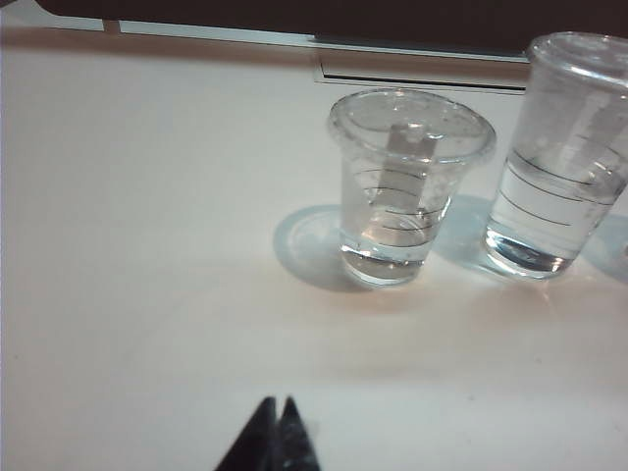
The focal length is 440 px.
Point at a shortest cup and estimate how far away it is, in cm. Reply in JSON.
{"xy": [402, 186], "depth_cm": 24.5}
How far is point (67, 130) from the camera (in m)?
0.428
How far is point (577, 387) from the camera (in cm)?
25.1
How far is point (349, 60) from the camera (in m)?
0.678
